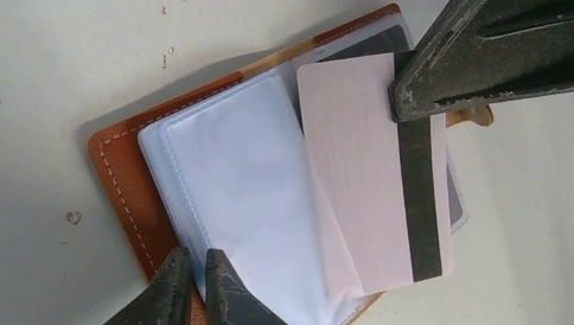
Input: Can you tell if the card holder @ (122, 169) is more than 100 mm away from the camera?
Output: yes
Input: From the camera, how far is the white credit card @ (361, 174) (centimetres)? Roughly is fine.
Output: 19 cm
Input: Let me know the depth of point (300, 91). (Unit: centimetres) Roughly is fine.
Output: 18 cm
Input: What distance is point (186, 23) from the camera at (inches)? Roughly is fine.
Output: 7 in
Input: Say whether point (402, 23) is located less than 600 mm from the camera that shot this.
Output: yes
